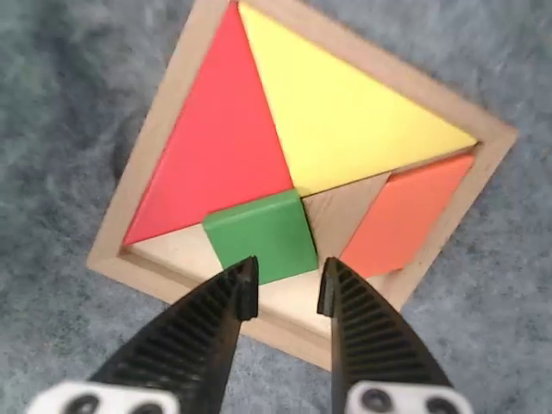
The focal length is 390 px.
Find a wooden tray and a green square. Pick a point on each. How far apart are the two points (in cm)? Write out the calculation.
Wooden tray: at (148, 146), depth ≈ 14.2 cm
Green square: at (259, 238), depth ≈ 14.8 cm
Offset across the image ≈ 5.2 cm
Depth offset = 14.8 - 14.2 = 0.6 cm
Straight-line distance = sqrt(offset across the image^2 + depth offset^2) = sqrt(5.2^2 + 0.6^2) = 5.2 cm
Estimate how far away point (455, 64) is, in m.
0.143
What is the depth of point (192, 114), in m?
0.139
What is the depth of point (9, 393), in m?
0.178
